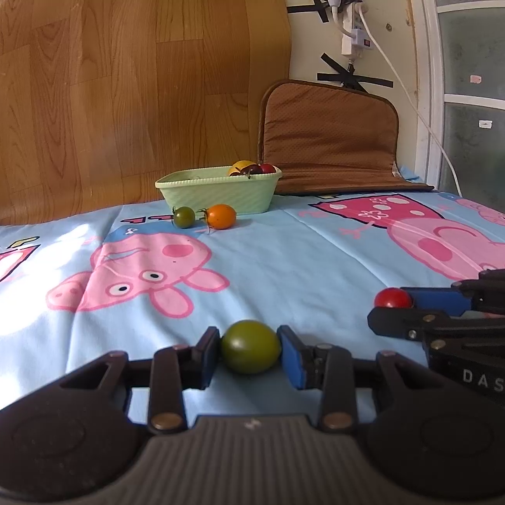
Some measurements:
> Compute the norm of the vector from the large green tomato at (250, 346) to the blue cartoon-print cloth at (34, 302). Reply in plain English.
Roughly 19.9 centimetres in a straight line.
> How broad is the orange tomato at (220, 216)? Reply in plain English.
That'd be about 3.5 centimetres.
> The orange tomato at (220, 216) or the blue cartoon-print cloth: which one is farther away from the camera? Reply in plain English.
The orange tomato.
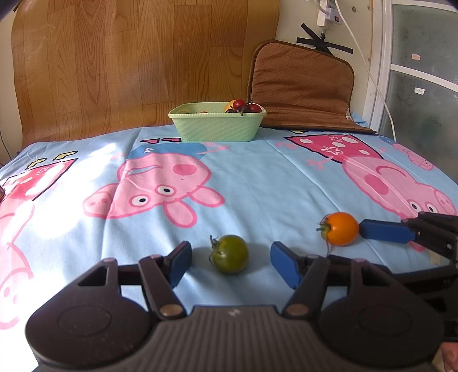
> Compute the norm of the vector from the wooden board at (97, 67) to the green tomato at (229, 256). Reply in plain English.
Roughly 55.3 centimetres in a straight line.
> How broad is the green tomato? Reply in plain English.
That'd be about 2.6 centimetres.
> The brown cushion or the wooden board at (97, 67): which one is farther away from the camera? Reply in plain English.
The brown cushion.
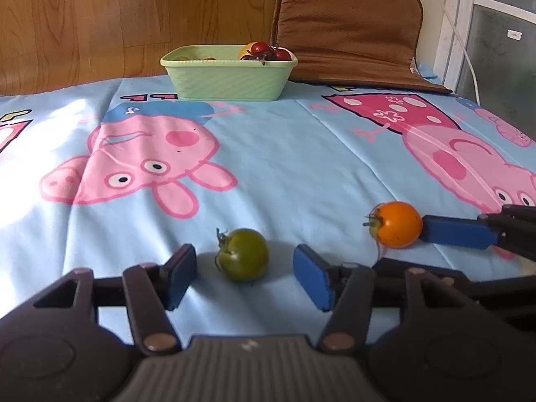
> Compute the norm of the vector from the orange tomato at (394, 223) to the light green basket at (227, 77). Reply in plain English.
Roughly 25.7 centimetres in a straight line.
> The orange tomato at (394, 223) or the brown cushion: which one is farther away from the camera? Reply in plain English.
The brown cushion.
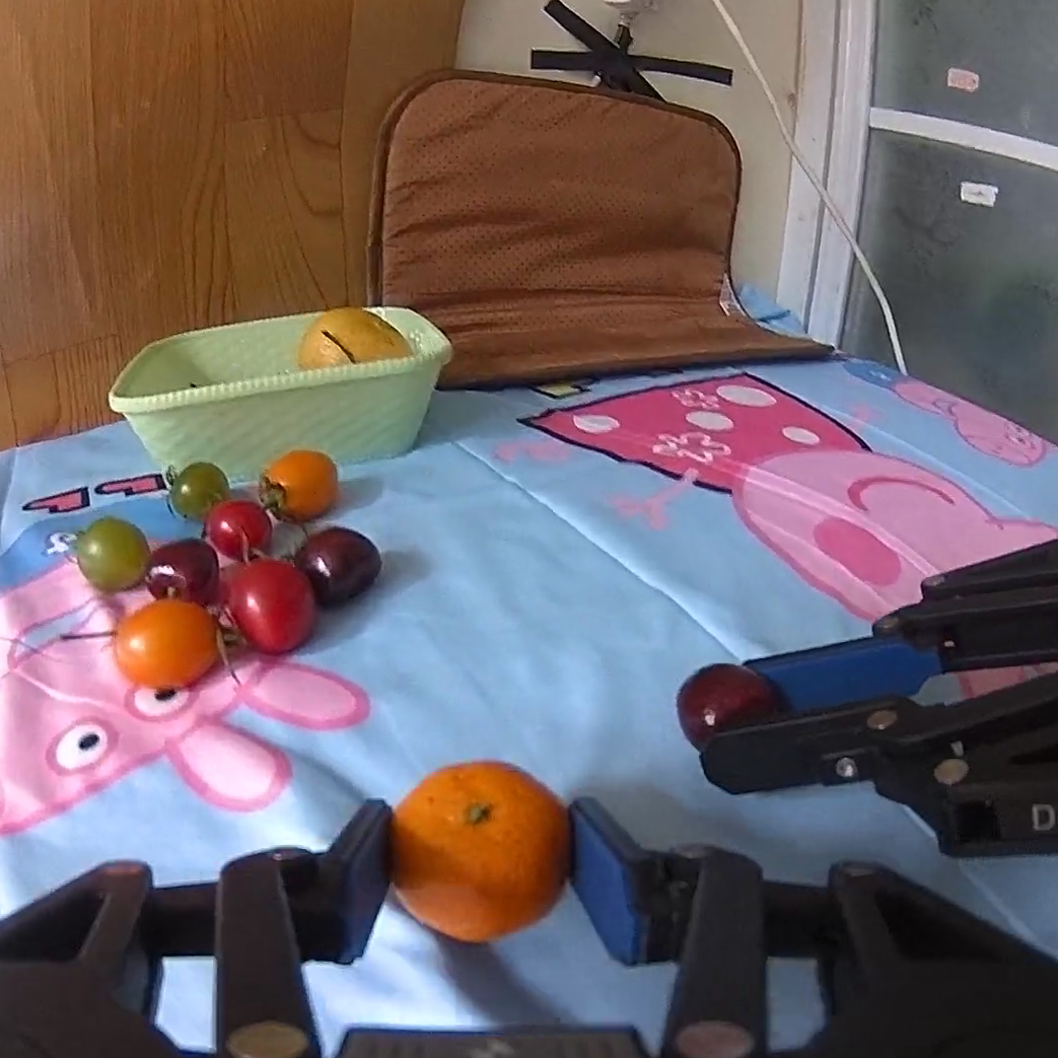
> Compute the norm of the vector from the small red tomato at (266, 591) to the orange tomato at (164, 646). Reply in plain English.
Roughly 3.7 centimetres in a straight line.
> The small red tomato at (266, 591) or the pale green basket: which one is farther away from the camera? Reply in plain English.
The pale green basket.
